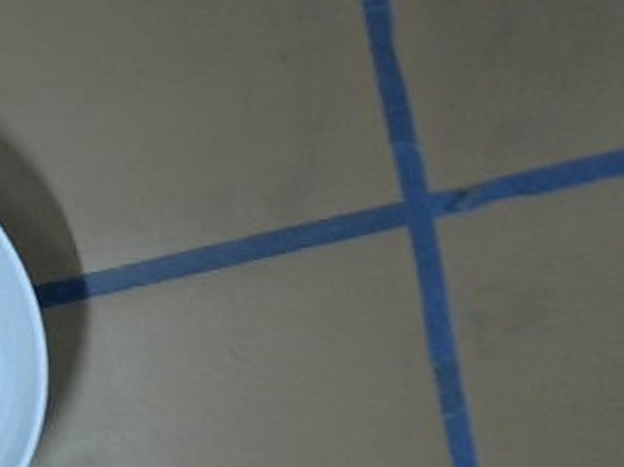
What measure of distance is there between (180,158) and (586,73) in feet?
0.504

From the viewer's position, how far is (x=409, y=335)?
374 millimetres

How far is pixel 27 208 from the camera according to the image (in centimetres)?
35.6

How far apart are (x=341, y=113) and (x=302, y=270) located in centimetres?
6.2

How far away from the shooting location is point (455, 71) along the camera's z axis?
35.5 centimetres

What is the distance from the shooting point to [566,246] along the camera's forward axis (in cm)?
37.1

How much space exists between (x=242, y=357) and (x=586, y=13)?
182 mm

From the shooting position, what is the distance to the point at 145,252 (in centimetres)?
36.2

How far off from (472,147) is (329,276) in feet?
0.238

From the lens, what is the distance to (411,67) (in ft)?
1.161

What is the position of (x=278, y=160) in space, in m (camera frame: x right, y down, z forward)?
(-0.013, -0.028, 0.358)

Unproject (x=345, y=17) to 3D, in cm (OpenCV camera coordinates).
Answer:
(1.2, -8.0, 34.9)

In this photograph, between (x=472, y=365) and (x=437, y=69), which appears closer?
(x=437, y=69)

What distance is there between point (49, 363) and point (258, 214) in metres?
0.105

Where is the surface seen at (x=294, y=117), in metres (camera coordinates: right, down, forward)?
(-0.007, -0.044, 0.355)

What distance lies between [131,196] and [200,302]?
0.165 ft

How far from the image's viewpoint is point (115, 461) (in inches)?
14.89

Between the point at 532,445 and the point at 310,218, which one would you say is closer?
the point at 310,218

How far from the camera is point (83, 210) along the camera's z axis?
35.7 cm

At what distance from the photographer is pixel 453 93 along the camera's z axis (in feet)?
1.171
